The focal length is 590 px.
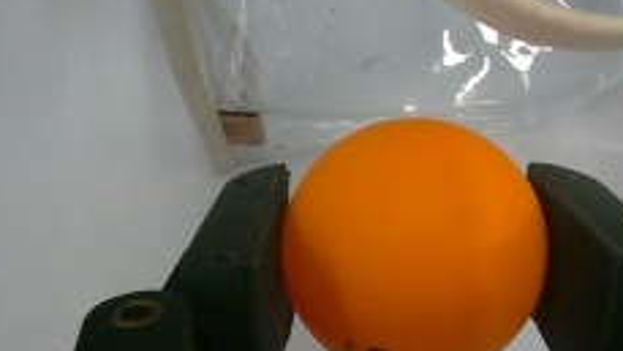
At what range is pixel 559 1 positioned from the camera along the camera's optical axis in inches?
11.67

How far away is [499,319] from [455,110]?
21.9cm

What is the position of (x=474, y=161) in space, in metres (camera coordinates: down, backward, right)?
(-0.002, -0.092, 0.026)

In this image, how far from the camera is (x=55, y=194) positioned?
31.8cm

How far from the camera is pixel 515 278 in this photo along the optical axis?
0.282ft

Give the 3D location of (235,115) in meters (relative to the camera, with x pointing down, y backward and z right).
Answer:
(-0.024, -0.253, -0.031)

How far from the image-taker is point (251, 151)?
0.306m

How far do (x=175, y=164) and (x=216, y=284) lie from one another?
24.2 centimetres

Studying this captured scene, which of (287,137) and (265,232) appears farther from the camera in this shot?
(287,137)

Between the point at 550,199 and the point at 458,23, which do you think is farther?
the point at 458,23

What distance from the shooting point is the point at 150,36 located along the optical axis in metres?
0.328

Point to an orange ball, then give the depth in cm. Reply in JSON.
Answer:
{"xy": [414, 251], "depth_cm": 8.5}

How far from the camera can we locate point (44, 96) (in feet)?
1.084

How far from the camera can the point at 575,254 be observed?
84 mm

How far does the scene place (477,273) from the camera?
84 millimetres

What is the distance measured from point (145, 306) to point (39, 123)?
282mm
